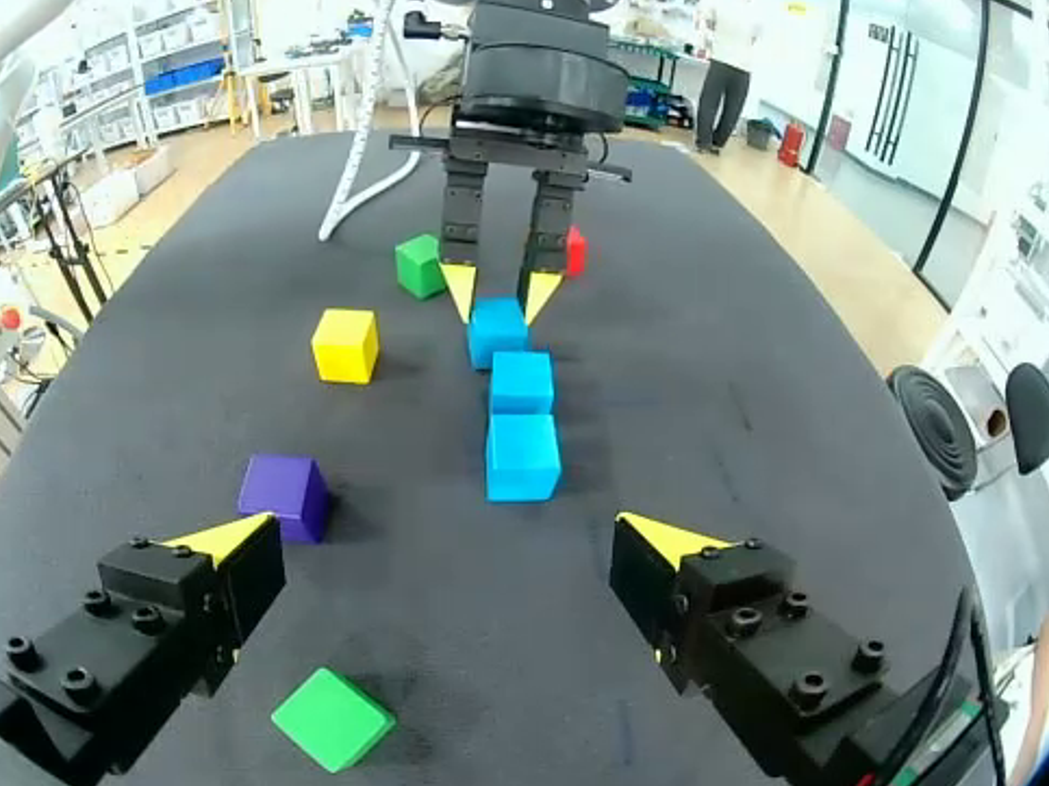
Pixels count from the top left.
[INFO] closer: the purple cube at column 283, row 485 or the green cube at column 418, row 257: the purple cube
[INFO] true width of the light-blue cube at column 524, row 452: 3.1 cm
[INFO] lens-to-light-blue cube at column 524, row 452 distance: 19.7 cm
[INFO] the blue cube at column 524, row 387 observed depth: 22.6 cm
